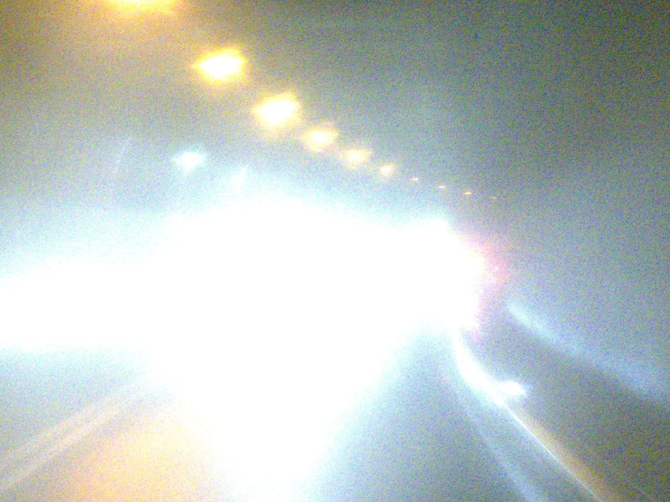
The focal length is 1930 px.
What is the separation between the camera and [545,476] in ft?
43.3

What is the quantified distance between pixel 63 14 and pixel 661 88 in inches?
494

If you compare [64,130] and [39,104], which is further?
[64,130]

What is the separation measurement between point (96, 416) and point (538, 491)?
6.15 meters

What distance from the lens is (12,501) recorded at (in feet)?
37.5

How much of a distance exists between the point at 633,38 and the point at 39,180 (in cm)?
2245

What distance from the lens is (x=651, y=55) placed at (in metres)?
18.8

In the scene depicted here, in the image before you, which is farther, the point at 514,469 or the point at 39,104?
the point at 39,104

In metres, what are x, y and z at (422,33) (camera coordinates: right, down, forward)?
(1.42, -3.52, 31.43)

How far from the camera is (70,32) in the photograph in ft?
103

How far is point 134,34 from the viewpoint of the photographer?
1237 inches

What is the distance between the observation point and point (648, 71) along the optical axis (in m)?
19.1

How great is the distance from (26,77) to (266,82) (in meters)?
6.12

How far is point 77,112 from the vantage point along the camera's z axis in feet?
137

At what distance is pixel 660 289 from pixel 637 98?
2.31m

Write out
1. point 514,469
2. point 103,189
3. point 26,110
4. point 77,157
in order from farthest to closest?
point 103,189
point 77,157
point 26,110
point 514,469

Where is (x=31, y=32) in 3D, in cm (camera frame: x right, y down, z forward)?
(-491, -352, 3118)

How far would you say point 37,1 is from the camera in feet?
89.2

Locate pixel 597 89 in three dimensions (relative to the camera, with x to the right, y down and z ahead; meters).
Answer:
(3.18, -1.94, 23.44)

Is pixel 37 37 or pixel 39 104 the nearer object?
pixel 37 37

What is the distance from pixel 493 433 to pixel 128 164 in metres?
34.3

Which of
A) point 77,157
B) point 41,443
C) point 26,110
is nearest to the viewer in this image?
point 41,443

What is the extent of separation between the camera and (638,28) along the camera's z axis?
747 inches
